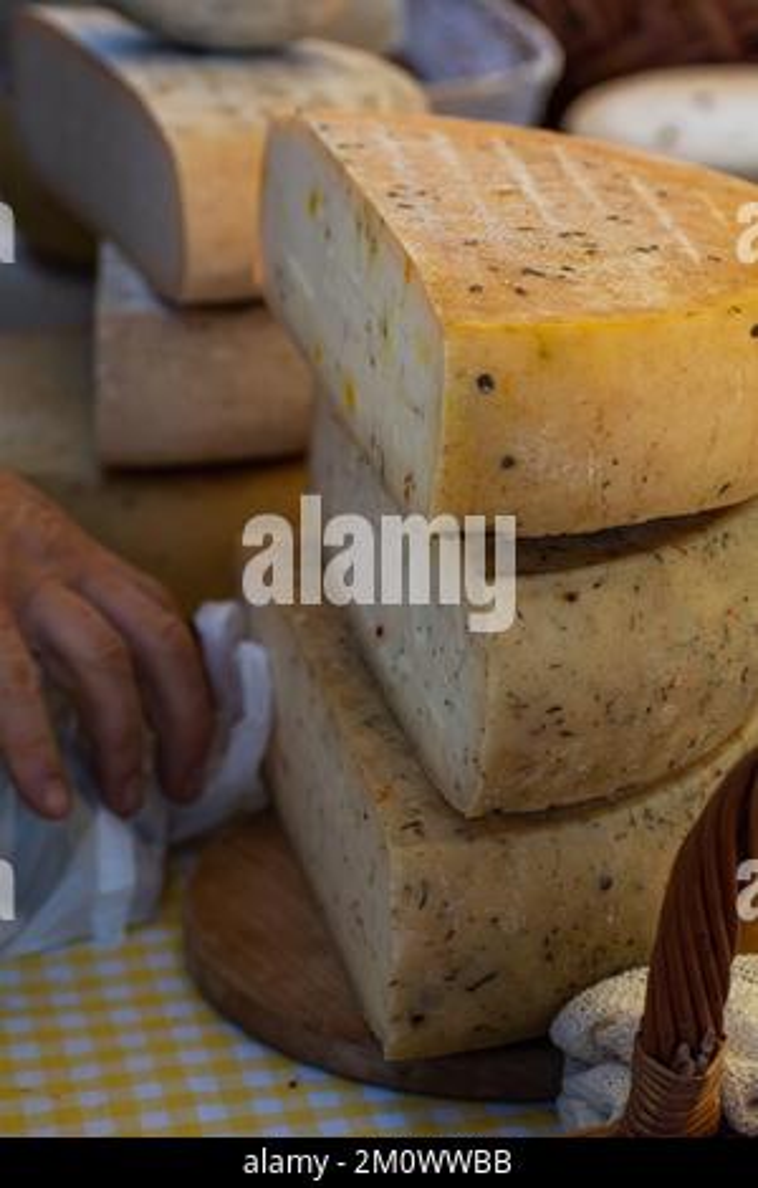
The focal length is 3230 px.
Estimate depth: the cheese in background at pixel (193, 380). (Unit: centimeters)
178.4 centimeters

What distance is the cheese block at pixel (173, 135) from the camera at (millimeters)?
1712 millimeters

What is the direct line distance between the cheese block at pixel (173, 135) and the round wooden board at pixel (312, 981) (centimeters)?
46.0 centimeters

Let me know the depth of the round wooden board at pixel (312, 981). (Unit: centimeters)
157.7 centimeters

